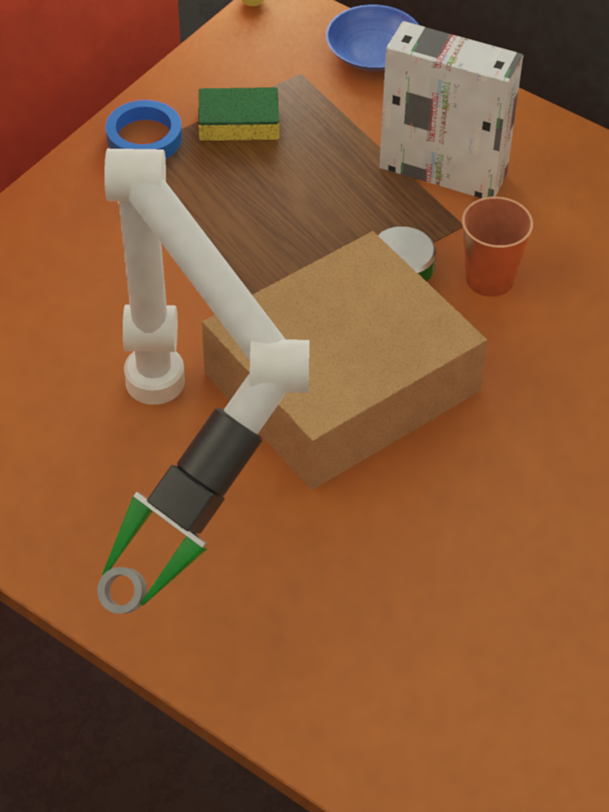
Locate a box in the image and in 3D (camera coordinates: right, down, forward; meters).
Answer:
(449, 109), at (0.186, -0.380, 2.260)

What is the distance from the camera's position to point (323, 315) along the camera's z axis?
2.092m

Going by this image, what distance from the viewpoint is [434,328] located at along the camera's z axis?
208.1 centimetres

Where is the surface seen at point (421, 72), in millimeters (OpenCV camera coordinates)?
(148, -423, 2232)

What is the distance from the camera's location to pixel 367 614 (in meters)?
1.945

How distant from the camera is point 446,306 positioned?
2.104m

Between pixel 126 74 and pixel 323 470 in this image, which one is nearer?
pixel 323 470

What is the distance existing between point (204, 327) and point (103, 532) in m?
0.273

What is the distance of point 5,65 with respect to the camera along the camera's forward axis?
8.406ft

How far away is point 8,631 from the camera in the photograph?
2.948m

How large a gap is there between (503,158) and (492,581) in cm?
63.2

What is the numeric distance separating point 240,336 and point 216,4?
2.350 metres

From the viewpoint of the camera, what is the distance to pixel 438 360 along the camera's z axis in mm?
2050

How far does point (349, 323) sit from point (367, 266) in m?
0.096

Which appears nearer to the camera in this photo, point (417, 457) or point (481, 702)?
point (481, 702)

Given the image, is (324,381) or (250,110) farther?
(250,110)

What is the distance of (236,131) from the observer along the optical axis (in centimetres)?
240.5

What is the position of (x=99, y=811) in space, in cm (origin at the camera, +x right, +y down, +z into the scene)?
(-32.0, 63.2, 274.6)
